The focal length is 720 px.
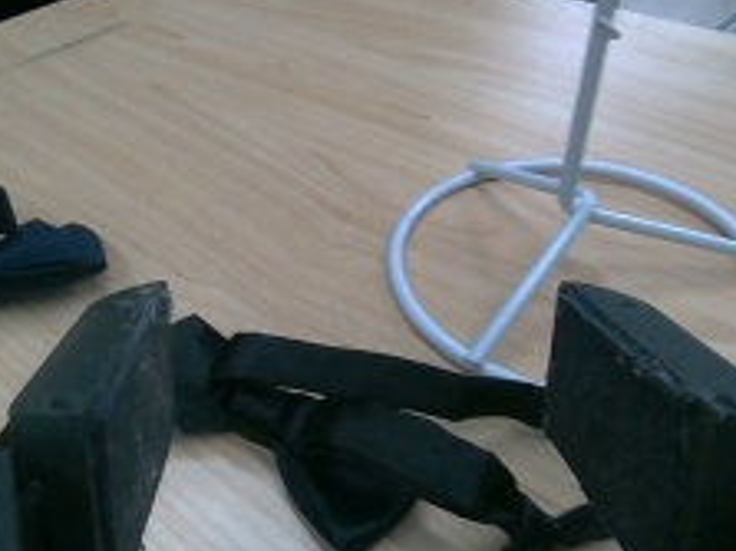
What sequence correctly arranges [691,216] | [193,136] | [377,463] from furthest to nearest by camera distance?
[193,136], [691,216], [377,463]

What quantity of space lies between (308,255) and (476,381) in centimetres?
9.7

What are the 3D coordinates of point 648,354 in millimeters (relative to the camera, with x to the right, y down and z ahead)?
(31, 9, 83)

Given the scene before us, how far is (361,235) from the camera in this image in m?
0.284

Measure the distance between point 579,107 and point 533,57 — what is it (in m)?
0.194

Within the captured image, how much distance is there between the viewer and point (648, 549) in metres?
0.081

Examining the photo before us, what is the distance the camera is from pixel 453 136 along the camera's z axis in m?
0.341

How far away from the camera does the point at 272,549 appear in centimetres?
18.2

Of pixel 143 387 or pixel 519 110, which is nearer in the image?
pixel 143 387

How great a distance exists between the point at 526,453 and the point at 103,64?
33.3 centimetres

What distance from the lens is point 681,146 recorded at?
0.335m

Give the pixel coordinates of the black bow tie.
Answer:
[351, 456]

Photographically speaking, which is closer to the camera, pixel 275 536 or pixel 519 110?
pixel 275 536

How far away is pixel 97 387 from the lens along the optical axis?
0.070 metres

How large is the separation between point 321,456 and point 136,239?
0.139 meters

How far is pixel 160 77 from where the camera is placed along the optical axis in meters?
0.394

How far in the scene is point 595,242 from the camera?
0.919ft

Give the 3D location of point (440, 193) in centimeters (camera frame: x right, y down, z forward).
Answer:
(2.9, -3.4, 29.9)
